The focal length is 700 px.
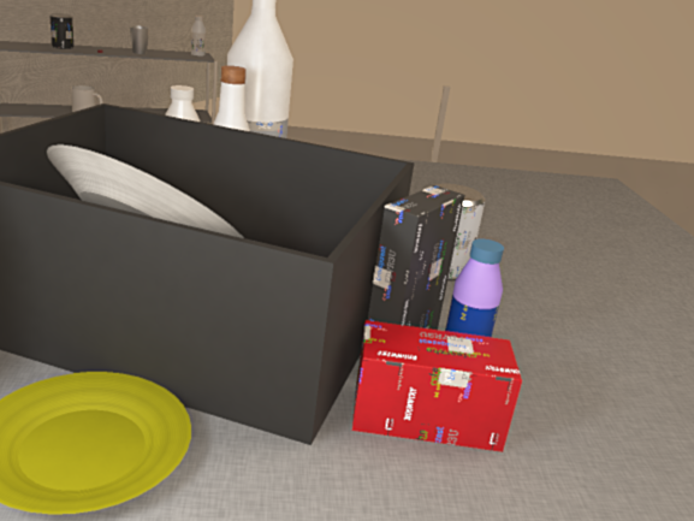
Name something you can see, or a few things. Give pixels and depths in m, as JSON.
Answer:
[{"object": "bottle", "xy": [478, 291], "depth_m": 0.662}, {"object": "box", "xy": [436, 386], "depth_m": 0.583}]

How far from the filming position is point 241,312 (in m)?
0.552

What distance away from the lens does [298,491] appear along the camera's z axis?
0.533 meters

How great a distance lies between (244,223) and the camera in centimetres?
86.0

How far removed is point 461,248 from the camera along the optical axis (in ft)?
2.918

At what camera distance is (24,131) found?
28.63 inches

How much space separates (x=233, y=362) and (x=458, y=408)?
0.193 metres

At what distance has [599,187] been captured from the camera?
54.56 inches

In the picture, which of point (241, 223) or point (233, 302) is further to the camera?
point (241, 223)

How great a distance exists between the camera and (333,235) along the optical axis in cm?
83.2

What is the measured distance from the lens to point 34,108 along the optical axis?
2458 mm

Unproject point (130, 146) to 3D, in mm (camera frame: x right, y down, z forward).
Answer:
(-272, -144, 866)

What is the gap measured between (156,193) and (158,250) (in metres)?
0.108

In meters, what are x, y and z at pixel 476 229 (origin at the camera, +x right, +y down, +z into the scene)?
(0.165, -0.040, 0.893)

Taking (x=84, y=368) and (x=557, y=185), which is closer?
(x=84, y=368)

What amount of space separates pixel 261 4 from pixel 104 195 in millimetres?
368

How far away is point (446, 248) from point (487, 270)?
4.8 cm
